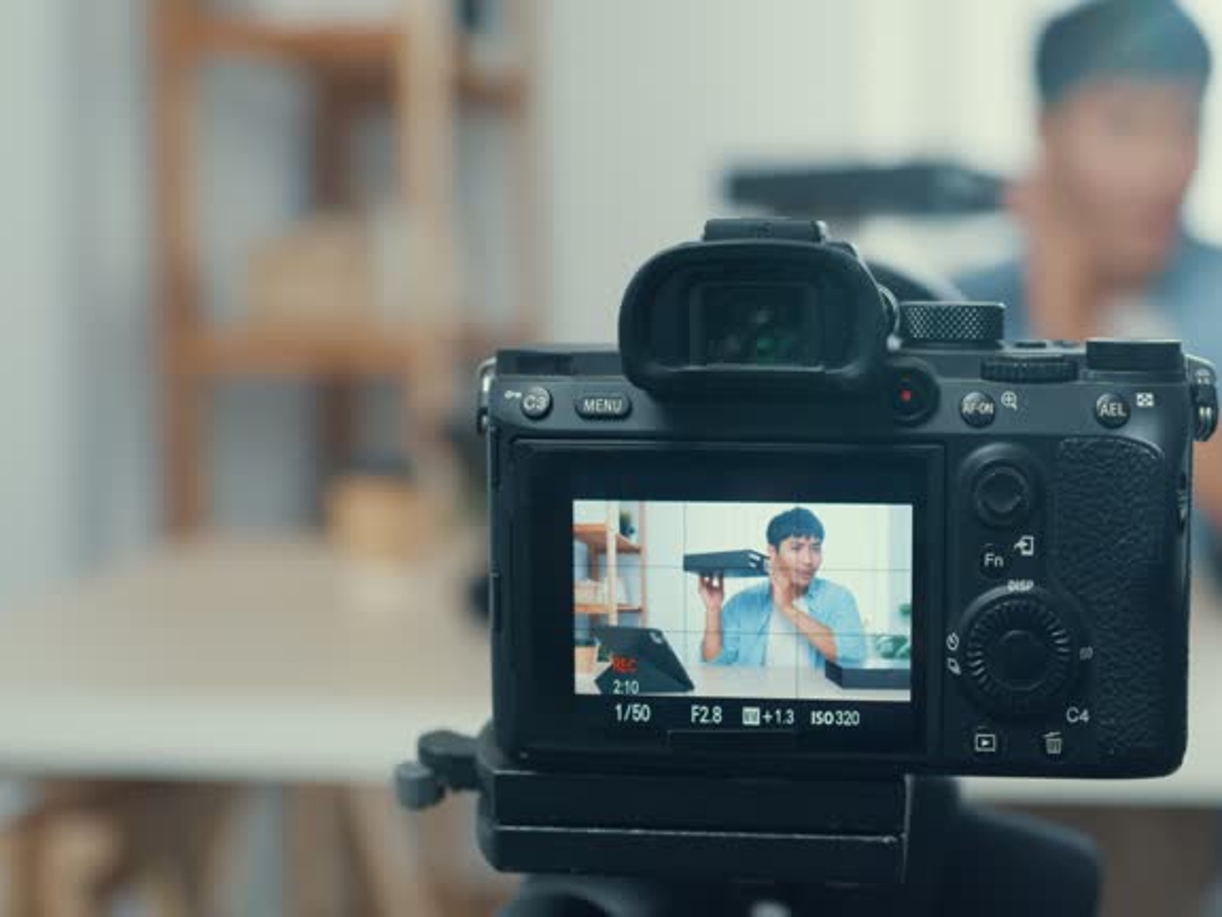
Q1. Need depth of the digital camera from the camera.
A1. 18.4 inches

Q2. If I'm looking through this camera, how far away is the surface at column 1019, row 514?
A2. 19.0 inches

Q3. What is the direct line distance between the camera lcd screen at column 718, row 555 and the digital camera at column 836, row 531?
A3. 0.9 inches

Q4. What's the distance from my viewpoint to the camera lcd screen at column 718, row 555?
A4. 18.3 inches

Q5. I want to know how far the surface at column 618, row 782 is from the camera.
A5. 18.7 inches

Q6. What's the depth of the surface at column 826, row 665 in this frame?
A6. 18.4 inches

